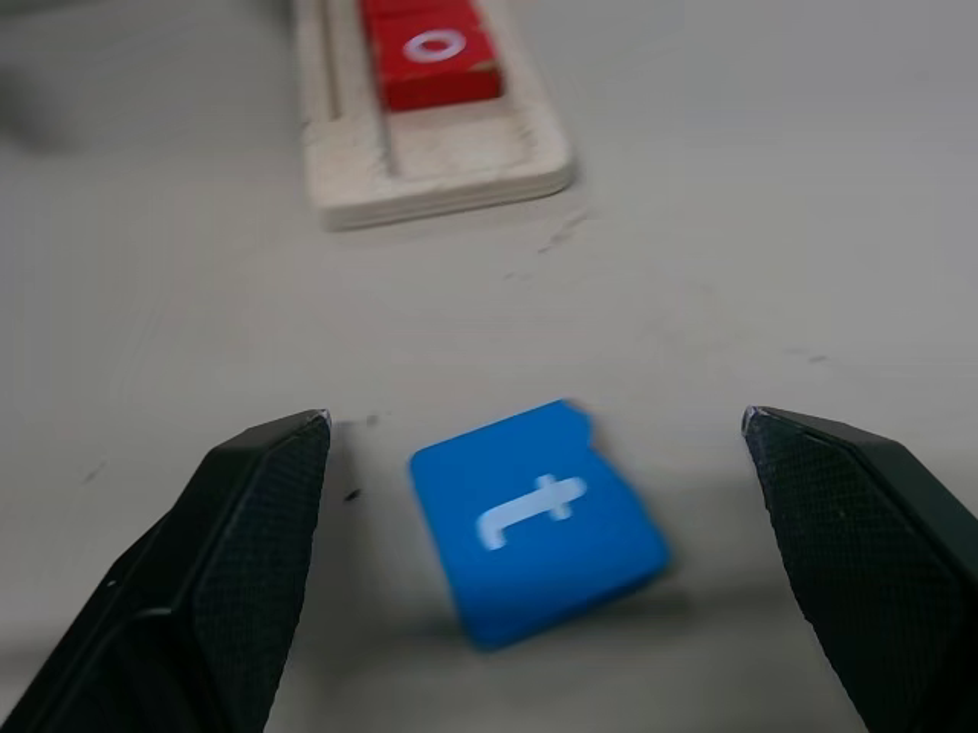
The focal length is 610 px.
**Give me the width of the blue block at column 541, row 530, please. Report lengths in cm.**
2.9

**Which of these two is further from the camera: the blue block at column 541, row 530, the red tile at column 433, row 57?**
red tile

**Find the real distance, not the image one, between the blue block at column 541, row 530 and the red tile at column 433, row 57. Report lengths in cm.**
11.8

